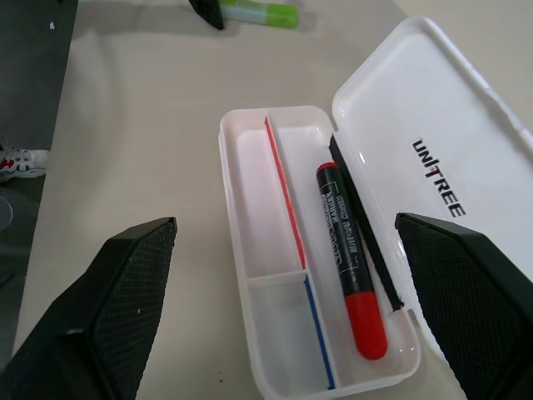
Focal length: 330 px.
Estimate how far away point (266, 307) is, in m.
0.19
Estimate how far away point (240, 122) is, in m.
0.27
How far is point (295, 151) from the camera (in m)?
0.26
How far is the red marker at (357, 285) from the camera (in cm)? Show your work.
Actual size ≈ 12.3 cm
Edges: (327, 164), (376, 359)
Size in pixels = √((376 - 327)² + (359 - 164)²) = 201 px
Distance from the camera = focal length × actual size / size in pixels = 330 × 12.3 / 201 = 20.2 cm
